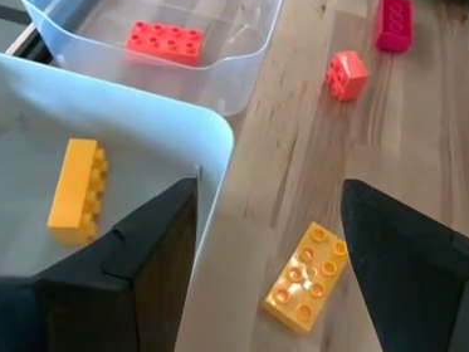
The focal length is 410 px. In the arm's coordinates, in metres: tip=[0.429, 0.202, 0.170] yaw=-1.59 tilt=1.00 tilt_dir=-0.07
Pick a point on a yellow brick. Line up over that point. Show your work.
Yellow brick: pixel (306, 278)
Where the gripper would land: (238, 336)
Offset right in the picture ~ 0.042 m
Offset up in the picture ~ 0.030 m
Picture right, in the arm's axes = (cos(yaw), sin(yaw)) = (cos(-1.59), sin(-1.59)) = (-0.019, -1.000)
Picture up, in the arm's axes = (-sin(yaw), cos(yaw)) = (1.000, -0.019)
Move = offset right * picture right + offset up * picture up = 0.042 * (-0.019, -1.000) + 0.030 * (1.000, -0.019) = (0.029, -0.043) m
New position = tip + move = (0.429, 0.202) + (0.029, -0.043) = (0.458, 0.159) m
Length of the move = sqrt(0.029**2 + (-0.043)**2) = 0.052 m
Already lined up (within 0.02 m)? 0.052 >= 0.02, so no
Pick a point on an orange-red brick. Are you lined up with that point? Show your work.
Orange-red brick: pixel (167, 40)
Where the gripper would land: (238, 336)
Offset right in the picture ~ -0.062 m
Offset up in the picture ~ 0.224 m
Picture right, in the arm's axes = (cos(yaw), sin(yaw)) = (cos(-1.59), sin(-1.59)) = (-0.019, -1.000)
Picture up, in the arm's axes = (-sin(yaw), cos(yaw)) = (1.000, -0.019)
Move = offset right * picture right + offset up * picture up = -0.062 * (-0.019, -1.000) + 0.224 * (1.000, -0.019) = (0.225, 0.058) m
New position = tip + move = (0.429, 0.202) + (0.225, 0.058) = (0.654, 0.260) m
Length of the move = sqrt(0.225**2 + 0.058**2) = 0.232 m
Lined up (within 0.02 m)? 0.232 >= 0.02, so no
